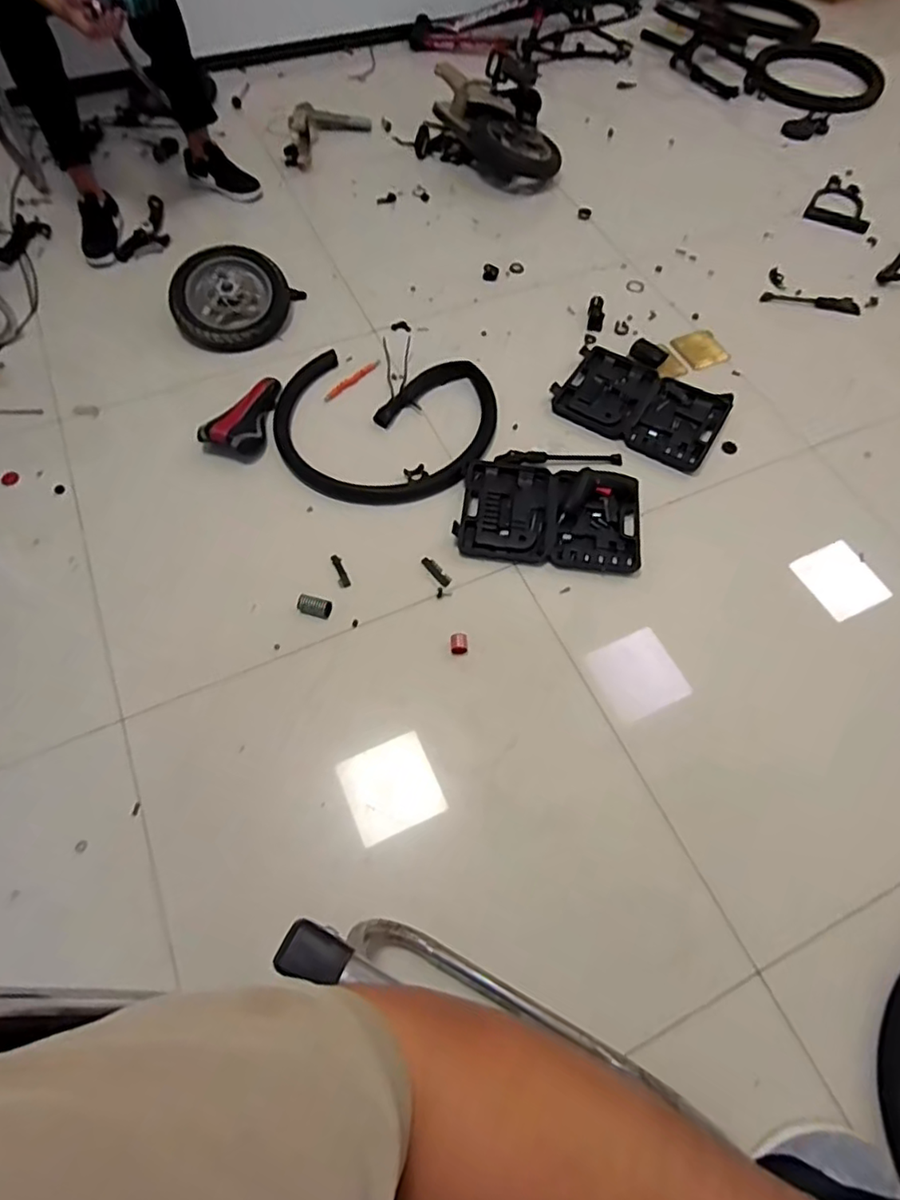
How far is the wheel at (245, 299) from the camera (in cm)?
155.7
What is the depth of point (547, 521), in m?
1.262
